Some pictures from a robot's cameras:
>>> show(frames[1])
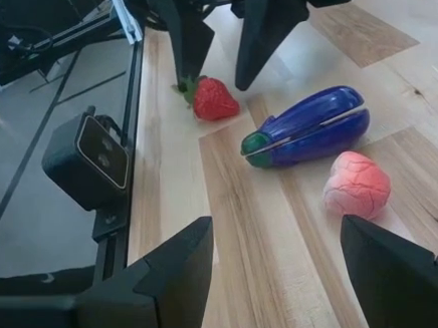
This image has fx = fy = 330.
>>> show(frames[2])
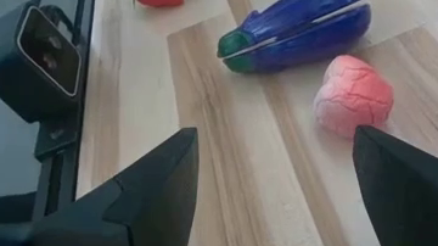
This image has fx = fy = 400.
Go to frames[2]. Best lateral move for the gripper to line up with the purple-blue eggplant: right.
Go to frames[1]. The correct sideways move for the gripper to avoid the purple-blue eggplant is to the left.
